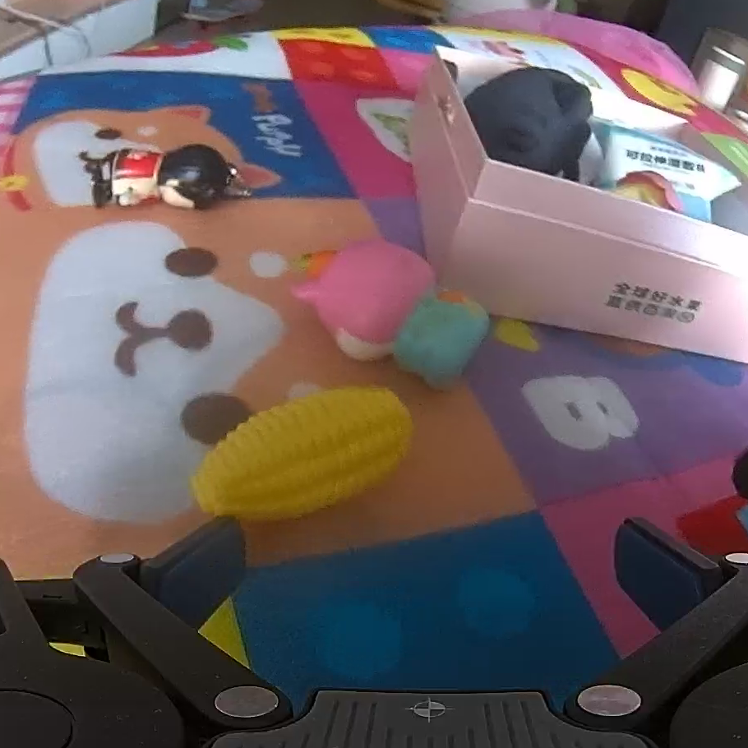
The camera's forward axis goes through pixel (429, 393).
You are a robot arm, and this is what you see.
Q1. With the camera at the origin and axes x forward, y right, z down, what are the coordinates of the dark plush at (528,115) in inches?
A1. (13.1, 2.3, -5.9)

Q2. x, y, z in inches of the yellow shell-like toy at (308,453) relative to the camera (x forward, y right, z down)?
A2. (6.2, -1.2, 0.8)

